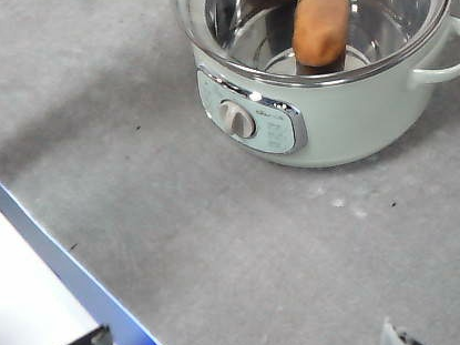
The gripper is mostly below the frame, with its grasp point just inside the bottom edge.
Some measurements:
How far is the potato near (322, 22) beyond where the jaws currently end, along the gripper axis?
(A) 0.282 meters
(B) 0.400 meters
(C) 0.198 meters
(B) 0.400 meters

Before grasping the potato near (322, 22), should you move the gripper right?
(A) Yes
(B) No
(A) Yes

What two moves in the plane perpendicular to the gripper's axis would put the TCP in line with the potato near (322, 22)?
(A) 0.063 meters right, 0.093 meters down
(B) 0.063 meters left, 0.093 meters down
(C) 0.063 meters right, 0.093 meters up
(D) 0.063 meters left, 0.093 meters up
(C) 0.063 meters right, 0.093 meters up

